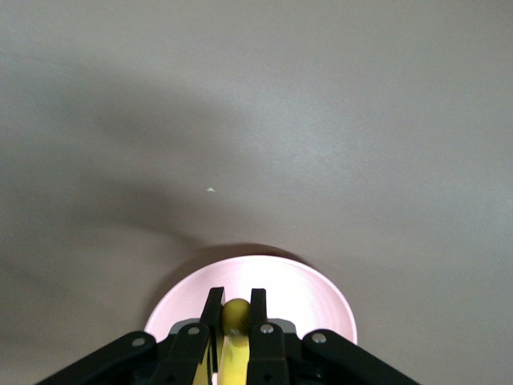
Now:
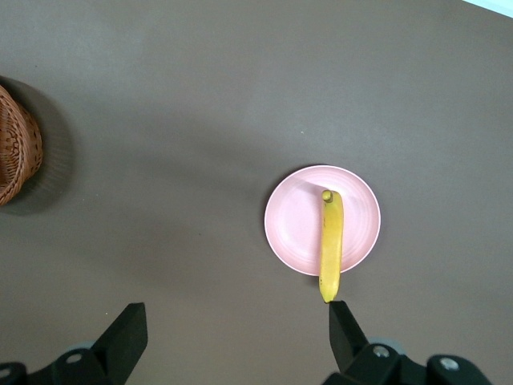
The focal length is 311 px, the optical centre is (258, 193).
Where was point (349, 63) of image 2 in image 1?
[295, 54]
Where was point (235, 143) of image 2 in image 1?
[70, 213]
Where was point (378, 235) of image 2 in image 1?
hidden
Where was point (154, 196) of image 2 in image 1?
out of view
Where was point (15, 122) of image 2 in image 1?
out of view
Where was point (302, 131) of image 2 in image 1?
[209, 186]
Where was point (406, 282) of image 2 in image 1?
out of view
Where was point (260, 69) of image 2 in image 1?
[111, 58]
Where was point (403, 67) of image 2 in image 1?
[393, 67]
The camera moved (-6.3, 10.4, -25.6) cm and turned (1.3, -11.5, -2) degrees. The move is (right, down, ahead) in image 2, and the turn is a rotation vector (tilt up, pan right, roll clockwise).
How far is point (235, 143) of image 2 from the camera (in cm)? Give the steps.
Same point in image 1: (70, 213)
Lens distortion: small
With the camera's turn undone = (70, 213) rotated by (-1.3, 11.5, 2) degrees = (146, 213)
Shift in x = 146 - 235 = -89 px
Pixels from centre = 146 - 258 = -112 px
Depth = (focal length * move right - pixels from centre * move ahead) / shift = (311 * (-6.3) - (-112) * (-25.6)) / (-89) = (-1959.3 - 2867.2) / (-89) = -4826.5 / (-89) = 54.2 cm
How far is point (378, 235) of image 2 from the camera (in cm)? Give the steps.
Same point in image 1: hidden, so can't triangulate
Estimated depth: about 55.0 cm
